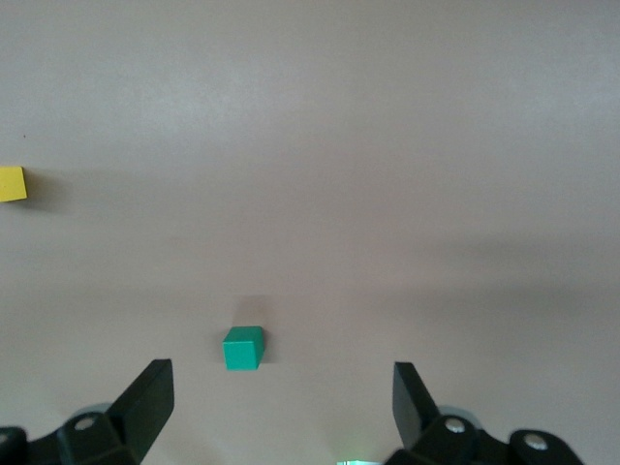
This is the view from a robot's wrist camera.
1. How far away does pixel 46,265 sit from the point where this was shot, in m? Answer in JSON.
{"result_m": 0.616}
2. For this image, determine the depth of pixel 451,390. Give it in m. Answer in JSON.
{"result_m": 0.602}
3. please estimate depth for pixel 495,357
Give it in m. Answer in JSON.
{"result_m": 0.582}
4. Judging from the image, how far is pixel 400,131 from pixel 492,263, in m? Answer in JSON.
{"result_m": 0.237}
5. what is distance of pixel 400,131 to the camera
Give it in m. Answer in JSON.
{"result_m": 0.519}
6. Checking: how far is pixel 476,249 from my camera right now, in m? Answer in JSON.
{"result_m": 0.547}
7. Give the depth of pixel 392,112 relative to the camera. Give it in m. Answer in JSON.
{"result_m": 0.515}
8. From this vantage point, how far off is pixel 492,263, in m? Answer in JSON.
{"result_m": 0.549}
